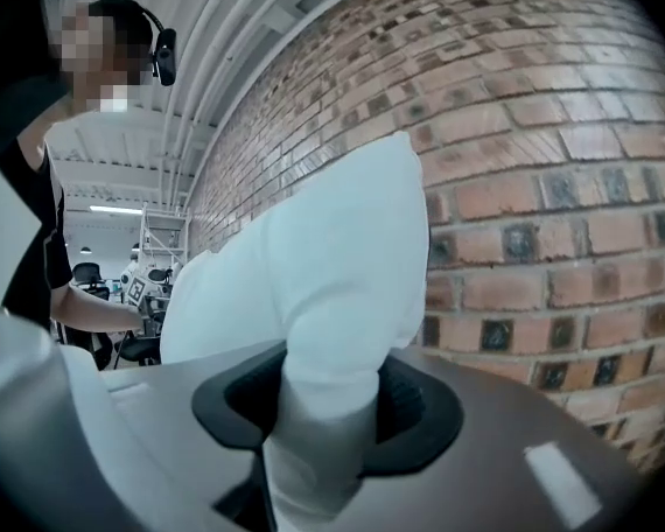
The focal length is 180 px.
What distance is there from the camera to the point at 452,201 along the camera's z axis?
8.45 inches

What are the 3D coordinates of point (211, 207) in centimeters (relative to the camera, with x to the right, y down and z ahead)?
(-88.1, -42.4, 109.3)

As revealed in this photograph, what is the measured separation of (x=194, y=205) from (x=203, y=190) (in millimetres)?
650

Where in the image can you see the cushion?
(316, 278)

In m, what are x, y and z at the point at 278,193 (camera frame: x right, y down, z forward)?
(-0.164, -0.221, 0.495)

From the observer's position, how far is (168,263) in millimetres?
2004

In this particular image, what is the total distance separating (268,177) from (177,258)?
2.423 metres

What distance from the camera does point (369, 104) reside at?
0.937 ft

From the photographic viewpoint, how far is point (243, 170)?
0.698 meters

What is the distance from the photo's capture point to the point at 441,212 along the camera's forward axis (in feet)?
0.740

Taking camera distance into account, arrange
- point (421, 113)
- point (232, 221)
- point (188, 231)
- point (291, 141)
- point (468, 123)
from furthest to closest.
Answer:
point (188, 231) → point (232, 221) → point (291, 141) → point (421, 113) → point (468, 123)

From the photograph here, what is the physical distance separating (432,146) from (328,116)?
28.7 cm

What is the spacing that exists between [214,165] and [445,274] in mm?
1728

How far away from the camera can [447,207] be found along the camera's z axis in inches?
8.64

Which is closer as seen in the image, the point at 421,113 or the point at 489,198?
the point at 489,198

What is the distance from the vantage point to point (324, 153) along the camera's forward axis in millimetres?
370

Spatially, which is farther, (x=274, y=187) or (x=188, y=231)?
(x=188, y=231)

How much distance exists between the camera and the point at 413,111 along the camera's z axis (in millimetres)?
232
